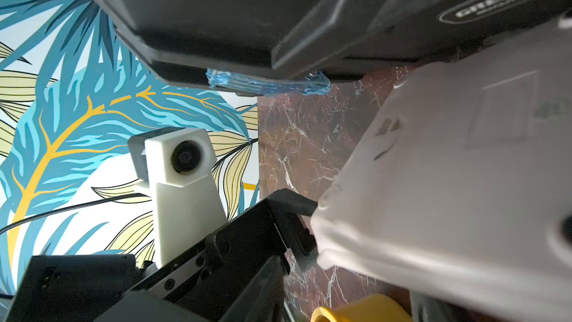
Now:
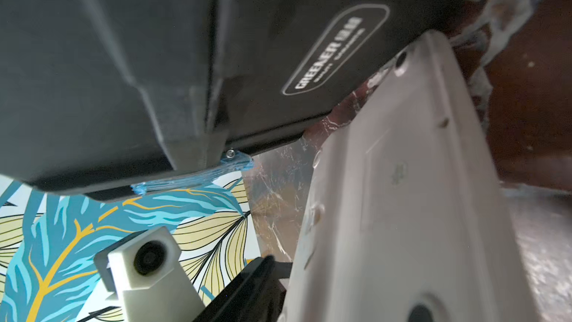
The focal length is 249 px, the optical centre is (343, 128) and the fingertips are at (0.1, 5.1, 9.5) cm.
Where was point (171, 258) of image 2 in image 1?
[206, 164]
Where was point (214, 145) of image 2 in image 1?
[342, 52]
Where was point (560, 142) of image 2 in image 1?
out of view
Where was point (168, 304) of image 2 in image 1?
[193, 208]
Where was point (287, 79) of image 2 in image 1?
out of view
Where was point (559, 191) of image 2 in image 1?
out of view
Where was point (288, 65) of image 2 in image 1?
out of view
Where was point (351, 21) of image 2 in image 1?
out of view
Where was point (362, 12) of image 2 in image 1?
out of view
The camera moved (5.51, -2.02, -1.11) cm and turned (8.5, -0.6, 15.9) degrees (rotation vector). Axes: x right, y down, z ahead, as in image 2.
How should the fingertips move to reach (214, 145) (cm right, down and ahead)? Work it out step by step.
Same point in image 1: (342, 52)
Lens distortion: small
Without the rotation = (342, 52) rotated by (-8.5, 0.6, -15.9) degrees = (329, 93)
Disparity in x = 329 - 214 = 115 px
Pixels from centre = 329 - 343 = -14 px
Depth = (focal length · move right - pixels from centre · move ahead) / disparity = (249 · 5.51 - (-14) · (-1.11)) / 115 = (1371.99 - 15.54) / 115 = 1356.45 / 115 = 11.8 cm
Right of the camera = (x - centre x) · depth / focal length = (214 - 343) · 11.8 / 249 = -6.1 cm
Down from the camera = (y - centre y) · depth / focal length = (145 - 128) · 11.8 / 249 = 0.8 cm
Offset = (right, down, depth) - fingertips = (-6.1, 0.8, 11.8) - (0.1, 5.1, 9.5) = (-6.2, -4.3, 2.3) cm
Between the fingers? no
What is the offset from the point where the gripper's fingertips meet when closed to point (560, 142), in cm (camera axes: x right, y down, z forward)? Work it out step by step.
Same point in image 1: out of view, so can't triangulate
Depth ≈ 8.7 cm
Right of the camera = (x - centre x) · depth / focal length = (560 - 343) · 8.7 / 249 = 7.6 cm
Down from the camera = (y - centre y) · depth / focal length = (142 - 128) · 8.7 / 249 = 0.5 cm
Offset = (right, down, depth) - fingertips = (7.6, 0.5, 8.7) - (0.1, 5.1, 9.5) = (7.5, -4.6, -0.8) cm
Between the fingers? no
